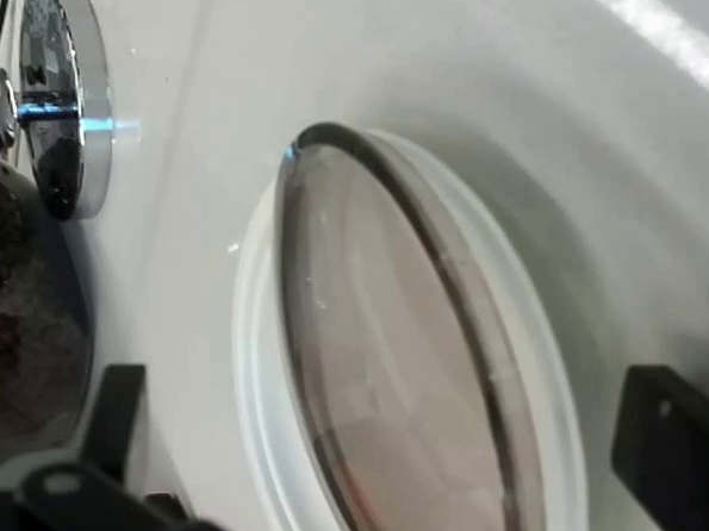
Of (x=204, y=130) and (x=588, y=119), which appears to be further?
(x=204, y=130)

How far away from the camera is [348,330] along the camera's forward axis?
0.808 feet

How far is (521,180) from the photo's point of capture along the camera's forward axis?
20.1 centimetres

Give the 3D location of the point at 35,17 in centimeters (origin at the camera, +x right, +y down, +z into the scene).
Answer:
(-17.8, -14.0, 47.5)

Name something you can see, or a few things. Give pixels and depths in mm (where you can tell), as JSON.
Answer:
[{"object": "clear lid", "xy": [400, 354]}, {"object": "small white plate", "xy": [268, 401], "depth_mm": 283}]

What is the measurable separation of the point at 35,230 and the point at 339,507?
12.99 inches

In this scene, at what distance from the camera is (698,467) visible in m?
0.142

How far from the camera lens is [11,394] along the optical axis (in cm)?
49.9

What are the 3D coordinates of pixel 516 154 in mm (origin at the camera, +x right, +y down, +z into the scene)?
(34, -24, 201)

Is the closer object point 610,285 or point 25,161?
point 610,285

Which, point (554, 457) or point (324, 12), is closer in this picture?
point (554, 457)

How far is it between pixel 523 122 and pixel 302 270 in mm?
84

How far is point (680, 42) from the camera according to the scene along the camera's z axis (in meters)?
0.165

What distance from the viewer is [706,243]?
0.543 ft

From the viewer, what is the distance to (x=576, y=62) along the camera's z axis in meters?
0.185

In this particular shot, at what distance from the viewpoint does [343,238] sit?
24.2 cm

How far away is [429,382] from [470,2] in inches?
3.53

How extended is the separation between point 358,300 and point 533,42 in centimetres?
8.2
